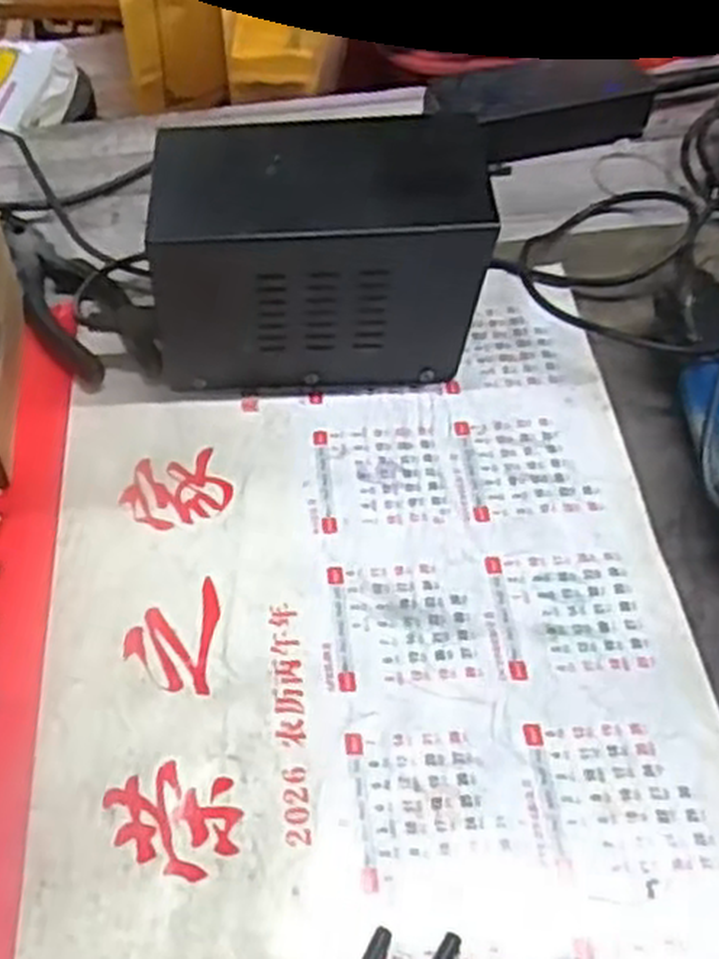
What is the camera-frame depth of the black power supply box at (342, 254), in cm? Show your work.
Edge pixels: (143, 236), (499, 236)
Actual size across the line of sight ≈ 18.1 cm
Size in the image = 499 − 143 = 356 px
Focal length ≈ 1020 px
Distance from the camera = focal length × actual size ÷ size in the image = 1020 × 18.1 ÷ 356 = 51.9 cm
